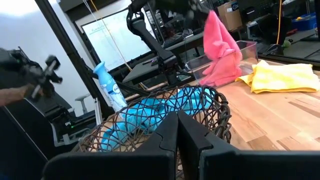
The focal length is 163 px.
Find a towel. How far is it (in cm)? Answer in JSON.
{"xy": [219, 50], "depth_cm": 55.8}
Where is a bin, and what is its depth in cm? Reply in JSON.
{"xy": [245, 50], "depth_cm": 56.6}
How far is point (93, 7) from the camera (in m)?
3.361
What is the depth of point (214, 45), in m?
0.556
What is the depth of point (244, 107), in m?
0.419
